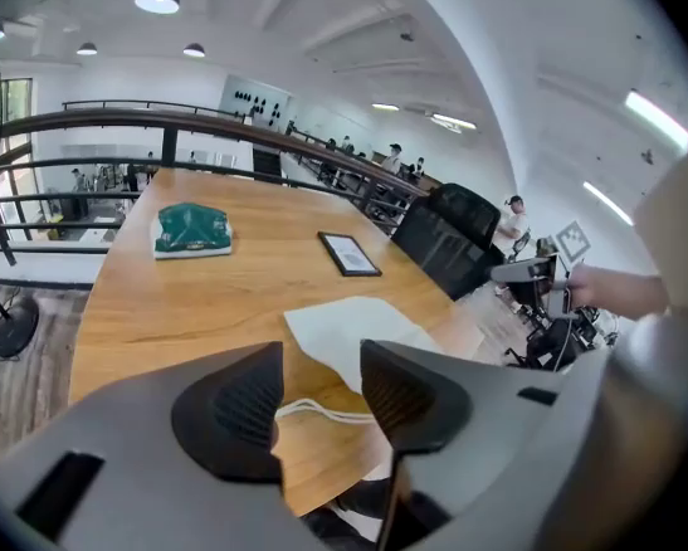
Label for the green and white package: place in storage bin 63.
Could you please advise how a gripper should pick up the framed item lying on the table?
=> Gently, by its frame edges.
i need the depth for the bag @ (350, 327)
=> 0.373m.
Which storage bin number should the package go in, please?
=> The package should go in storage bin 63.
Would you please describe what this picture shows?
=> A gripper is held over a wooden table with a few items on it, in a bright, white-walled room with railings, office chairs and people in the background.
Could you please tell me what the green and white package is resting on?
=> The green and white package is on the wooden table.
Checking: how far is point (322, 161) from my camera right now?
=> 0.982m.
